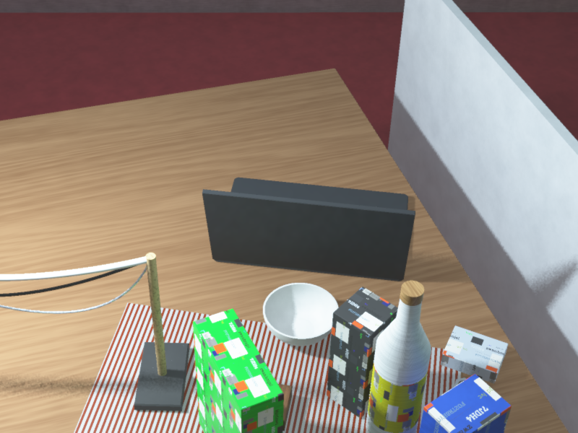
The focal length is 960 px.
[request] What's the distance to the point at (256, 250) from the camera position (cm)?
[reply] 165 cm
[request] How far away from the viewer does the bottle seen at (399, 368) sit (cm)?
[reply] 129 cm
[request] Where along the depth axis is the box seen at (233, 379), counting from the camera (cm)?
[reply] 122 cm
[request] Which of these is closer to the viewer: the bowl seen at (300, 313) or the point at (452, 244)?
[reply] The bowl seen at (300, 313)
